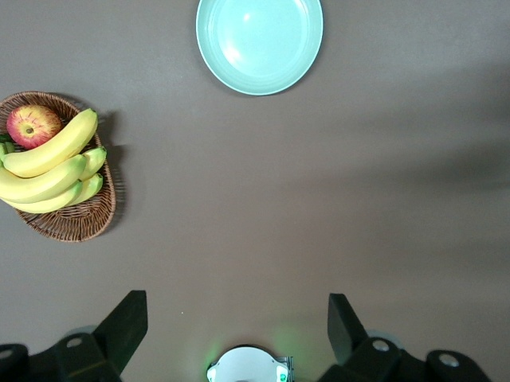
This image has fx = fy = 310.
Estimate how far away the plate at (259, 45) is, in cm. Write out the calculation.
True size ~ 18.9 cm
Edge pixels: (199, 47), (319, 47)
Size in the image = 319 - 199 = 120 px
Distance = focal length * true size / size in the image = 310 * 18.9 / 120 = 48.8 cm
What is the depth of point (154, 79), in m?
0.527
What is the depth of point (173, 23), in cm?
49.9
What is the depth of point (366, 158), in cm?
56.4
